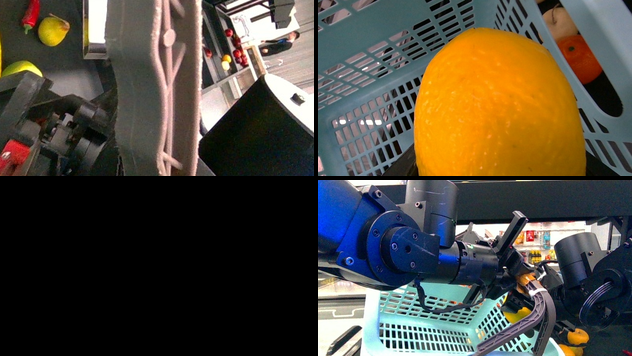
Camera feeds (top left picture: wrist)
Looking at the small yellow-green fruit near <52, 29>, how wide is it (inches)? 2.6 inches.
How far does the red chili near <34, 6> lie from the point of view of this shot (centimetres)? 74.9 centimetres.
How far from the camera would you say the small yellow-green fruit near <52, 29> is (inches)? 28.9 inches.
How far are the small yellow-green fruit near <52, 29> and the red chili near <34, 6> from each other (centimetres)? 7.6 centimetres.
